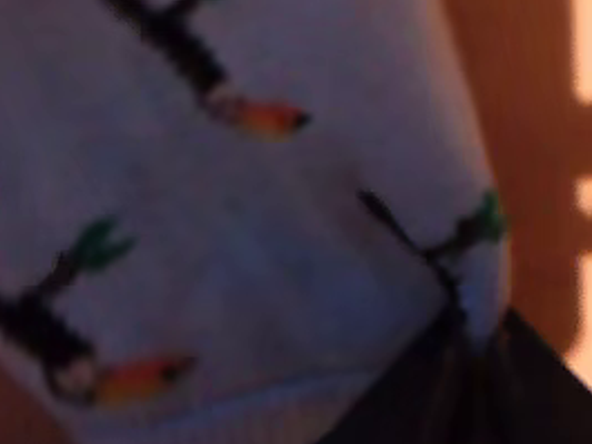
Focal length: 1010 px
Where along the depth axis is the spot at pixel (430,132), counting from the camera? Roughly is fine.
Answer:
It's about 13cm away.
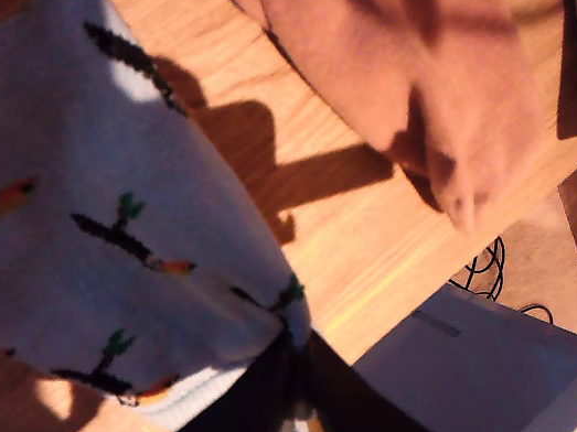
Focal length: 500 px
Where along the depth axis is the spot at pixel (288,408), counting from the camera? Roughly is fine.
Answer:
It's about 11cm away.
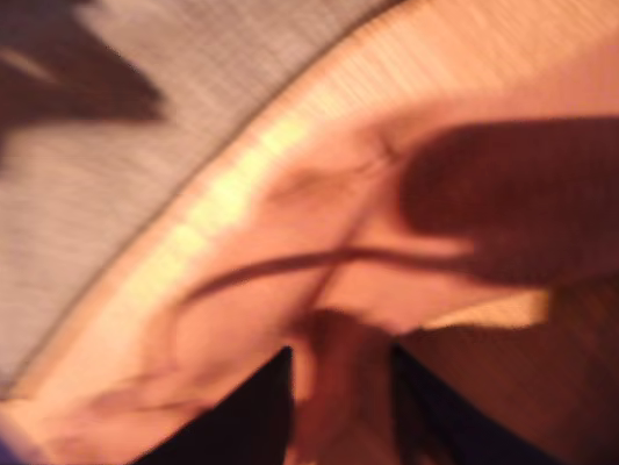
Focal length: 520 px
Where along the depth axis is the spot at pixel (534,269), counting from the camera? Roughly is fine.
Answer:
It's about 13cm away.
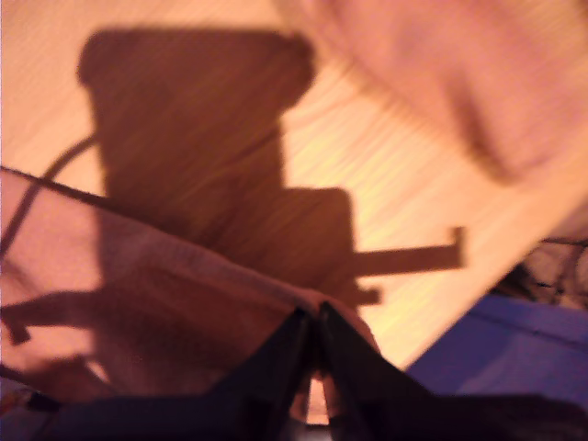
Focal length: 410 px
Where along the depth axis is the spot at pixel (431,280), counting from the camera? Roughly is fine.
Answer:
It's about 21cm away.
